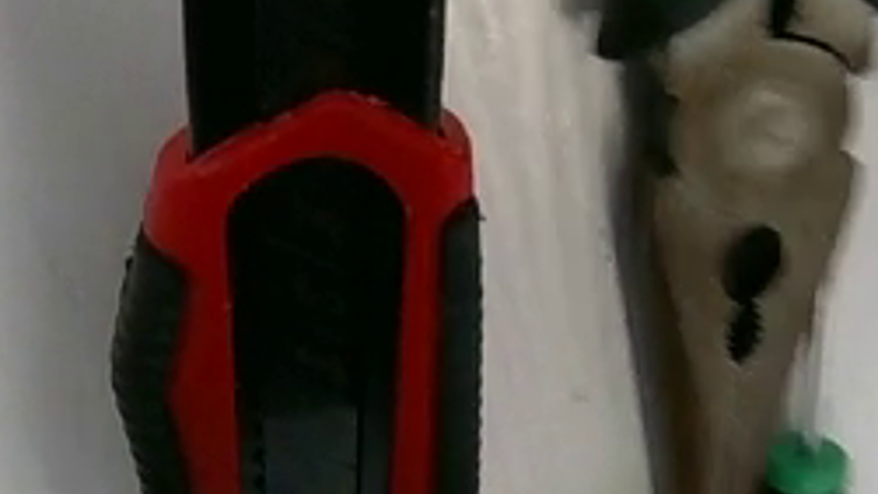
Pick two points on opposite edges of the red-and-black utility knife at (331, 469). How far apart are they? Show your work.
True size ≈ 3.0 cm
Opposite edges: (138, 469), (473, 469)
Size in pixels = 473 - 138 = 335 px
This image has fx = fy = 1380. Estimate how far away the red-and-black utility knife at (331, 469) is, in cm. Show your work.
Distance from the camera = focal length × true size / size in pixels = 1380 × 3.0 / 335 = 12.4 cm
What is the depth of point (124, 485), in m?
0.16
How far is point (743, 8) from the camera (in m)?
0.13
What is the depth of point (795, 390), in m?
0.16
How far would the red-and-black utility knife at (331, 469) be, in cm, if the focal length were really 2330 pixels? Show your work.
Distance from the camera = focal length × true size / size in pixels = 2330 × 3.0 / 335 = 20.9 cm
